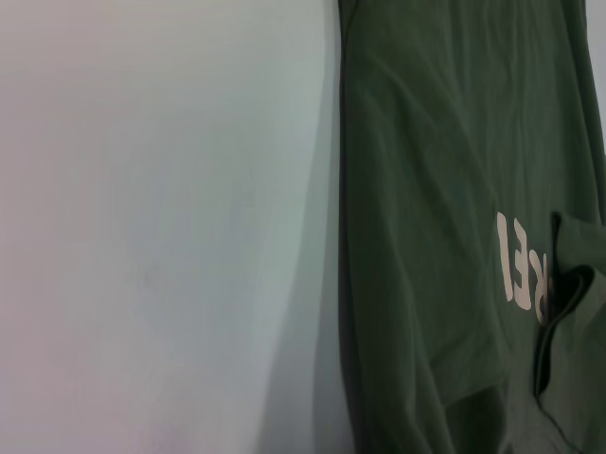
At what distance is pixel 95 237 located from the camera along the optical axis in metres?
0.129

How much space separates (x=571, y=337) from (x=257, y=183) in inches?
12.47

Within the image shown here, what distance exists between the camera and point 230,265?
0.527 feet

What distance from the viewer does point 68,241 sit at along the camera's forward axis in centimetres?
12.4

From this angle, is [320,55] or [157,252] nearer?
[157,252]

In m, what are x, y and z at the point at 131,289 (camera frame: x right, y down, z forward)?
(-0.038, 0.014, 0.135)

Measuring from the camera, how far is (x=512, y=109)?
0.376 m

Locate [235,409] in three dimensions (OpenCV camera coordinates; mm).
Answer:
(-16, 48, 156)

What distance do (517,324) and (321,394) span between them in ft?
0.621

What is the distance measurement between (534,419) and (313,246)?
21.9 centimetres

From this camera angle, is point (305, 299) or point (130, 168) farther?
point (305, 299)

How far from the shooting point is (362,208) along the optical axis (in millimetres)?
202

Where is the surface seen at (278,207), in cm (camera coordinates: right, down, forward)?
(-0.6, -0.7, 18.0)

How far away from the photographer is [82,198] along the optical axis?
128 mm

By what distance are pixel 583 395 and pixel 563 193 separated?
150mm

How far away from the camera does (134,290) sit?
135 millimetres

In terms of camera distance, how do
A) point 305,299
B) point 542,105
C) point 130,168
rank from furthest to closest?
point 542,105
point 305,299
point 130,168

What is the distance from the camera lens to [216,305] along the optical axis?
0.507 feet

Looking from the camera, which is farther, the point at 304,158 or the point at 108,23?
the point at 304,158

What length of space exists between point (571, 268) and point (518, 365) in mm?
137

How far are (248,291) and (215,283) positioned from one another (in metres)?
0.013

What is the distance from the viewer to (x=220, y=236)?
0.521 ft

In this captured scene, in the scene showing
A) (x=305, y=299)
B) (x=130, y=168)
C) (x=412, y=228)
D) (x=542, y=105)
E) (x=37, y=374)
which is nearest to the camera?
(x=37, y=374)
